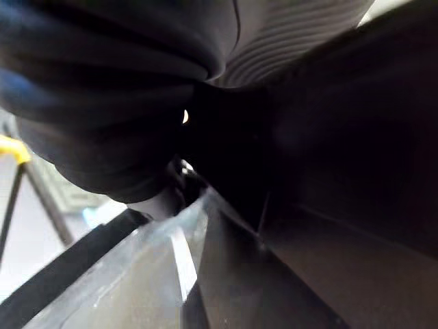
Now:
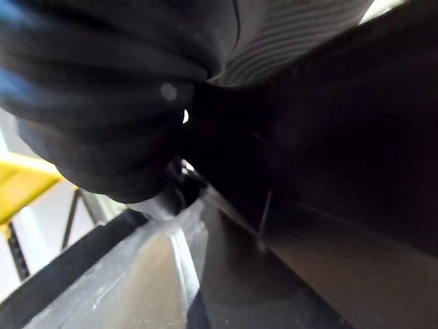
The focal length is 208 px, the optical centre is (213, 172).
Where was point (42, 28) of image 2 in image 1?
on the gripper
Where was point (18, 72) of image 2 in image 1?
on the gripper
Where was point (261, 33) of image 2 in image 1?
on the gripper
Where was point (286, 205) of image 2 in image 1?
on the gripper
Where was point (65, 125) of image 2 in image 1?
on the gripper
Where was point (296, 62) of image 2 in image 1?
on the gripper
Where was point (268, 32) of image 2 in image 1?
on the gripper
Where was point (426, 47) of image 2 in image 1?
on the gripper
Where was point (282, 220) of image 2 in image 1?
on the gripper
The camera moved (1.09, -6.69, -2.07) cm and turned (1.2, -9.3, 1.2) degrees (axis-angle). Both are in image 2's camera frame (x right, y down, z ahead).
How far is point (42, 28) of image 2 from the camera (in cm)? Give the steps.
Same point in image 1: it moves with the camera, so can't triangulate
Estimated depth: about 3.6 cm
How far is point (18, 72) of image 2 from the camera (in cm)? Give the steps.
Same point in image 1: it moves with the camera, so can't triangulate
Estimated depth: about 4.0 cm
